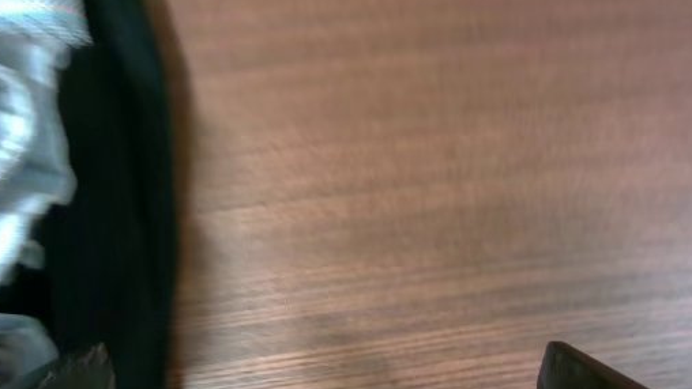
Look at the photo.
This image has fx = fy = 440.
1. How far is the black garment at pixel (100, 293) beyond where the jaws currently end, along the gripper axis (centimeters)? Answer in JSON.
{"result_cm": 6.4}
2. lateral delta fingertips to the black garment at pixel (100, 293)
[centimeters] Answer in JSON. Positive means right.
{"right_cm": -8.5}
